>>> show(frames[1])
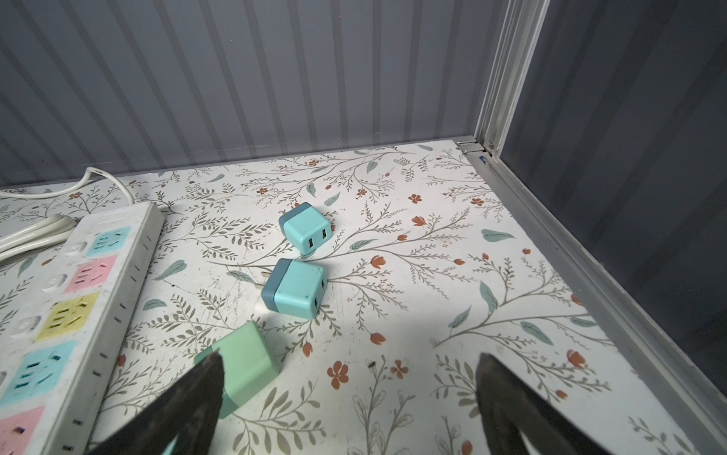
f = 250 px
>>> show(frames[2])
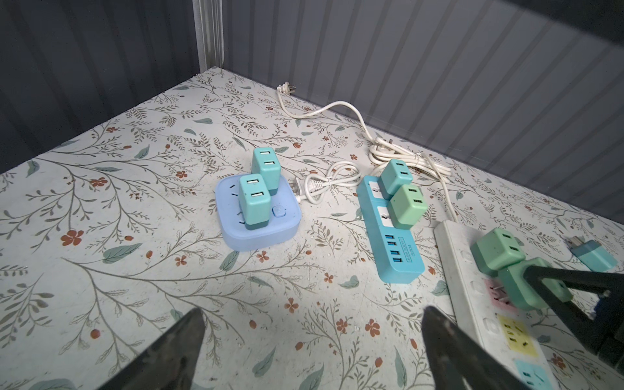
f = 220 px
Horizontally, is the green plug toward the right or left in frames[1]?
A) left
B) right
A
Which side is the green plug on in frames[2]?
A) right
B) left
A
